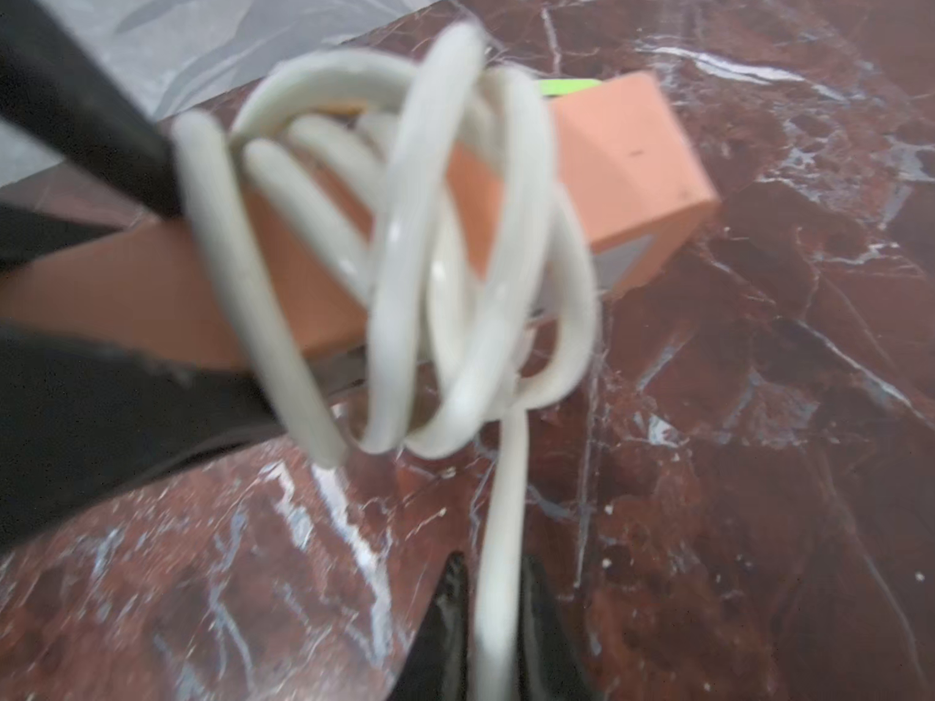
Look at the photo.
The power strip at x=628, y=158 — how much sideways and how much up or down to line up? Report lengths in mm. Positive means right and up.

27, 81

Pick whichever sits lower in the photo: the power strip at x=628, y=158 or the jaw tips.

the jaw tips

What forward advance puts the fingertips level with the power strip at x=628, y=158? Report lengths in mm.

27

